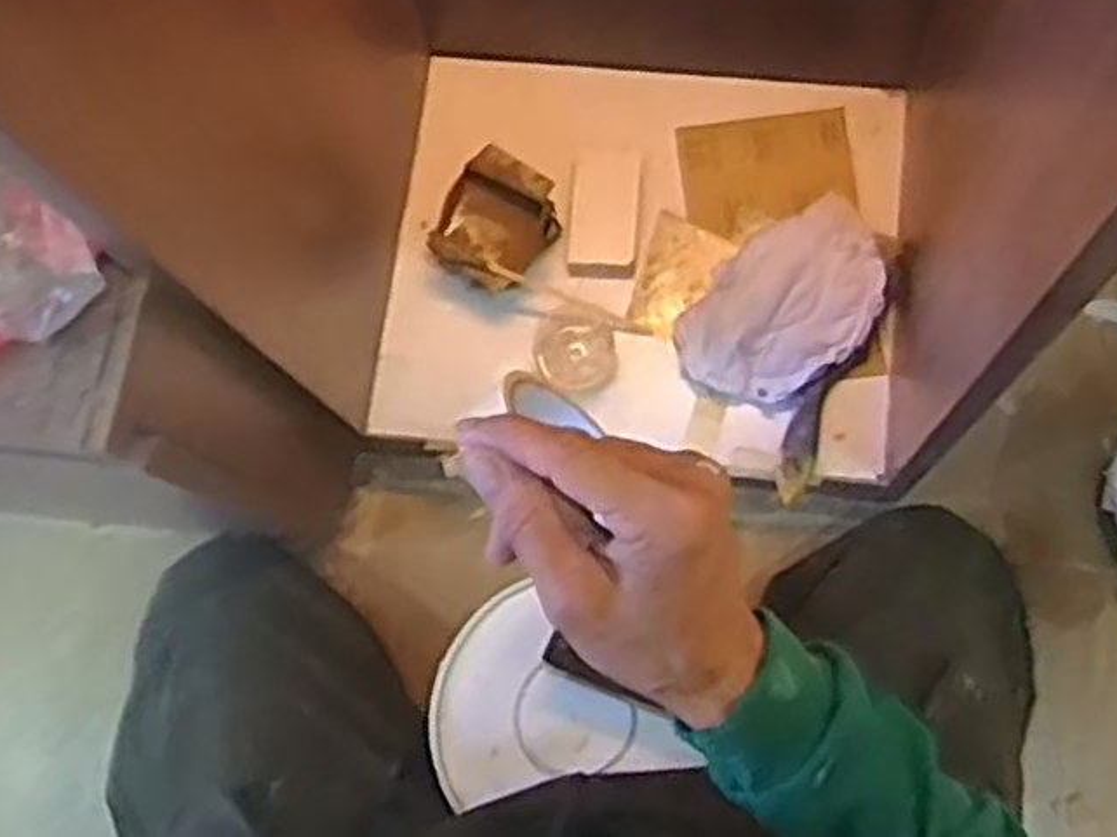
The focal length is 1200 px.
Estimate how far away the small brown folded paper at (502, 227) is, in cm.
92.0
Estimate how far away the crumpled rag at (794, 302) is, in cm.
90.4
